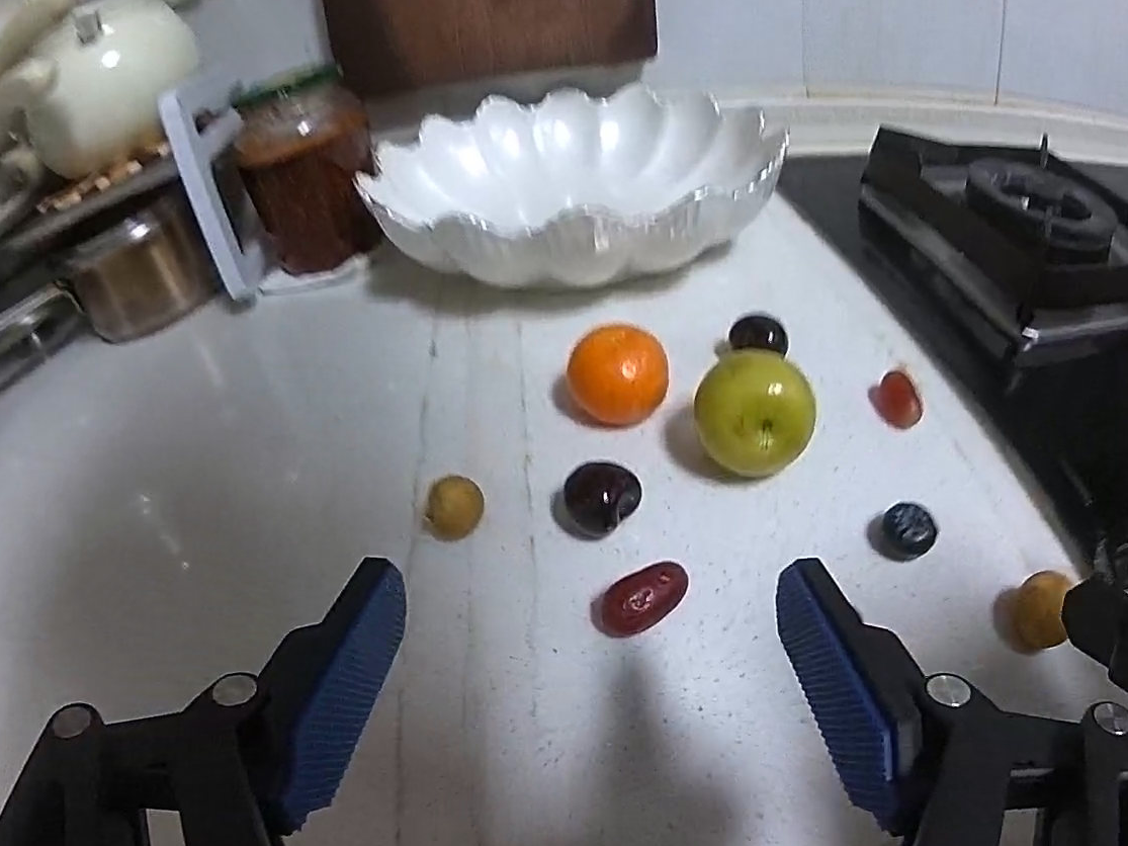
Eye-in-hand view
**To slide the cream kettle at (110, 74) away from the centre of the photo, which side of it should I push, right or left?**
Right

**To slide the cream kettle at (110, 74) horizontally in the image until it touches the dark cherry at (599, 494), which way does the cream kettle at (110, 74) move, right or left?**
Right

**Suppose the gripper picks items starting from the bottom of the frame and working up. Which of the dark cherry at (599, 494) or the cream kettle at (110, 74) does it pick first?**
The dark cherry

**Scanning the photo from top to bottom, which of the dark cherry at (599, 494) or the cream kettle at (110, 74) would you reach first?**
The cream kettle

